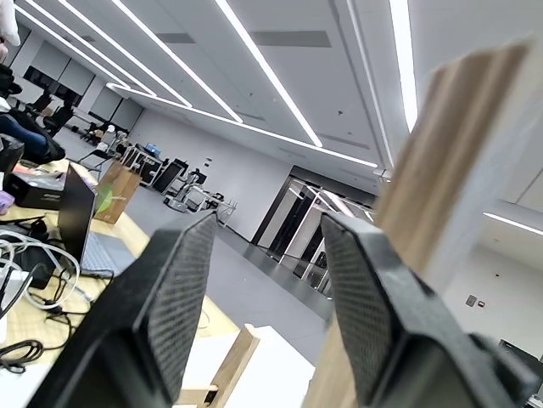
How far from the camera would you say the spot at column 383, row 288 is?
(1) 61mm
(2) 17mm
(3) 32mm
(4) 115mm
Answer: 1
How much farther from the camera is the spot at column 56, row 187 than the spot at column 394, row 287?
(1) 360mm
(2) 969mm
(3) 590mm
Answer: 2
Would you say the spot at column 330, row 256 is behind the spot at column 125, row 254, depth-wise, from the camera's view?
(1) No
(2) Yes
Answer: 1
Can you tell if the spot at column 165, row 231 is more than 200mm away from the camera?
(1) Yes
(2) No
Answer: 2
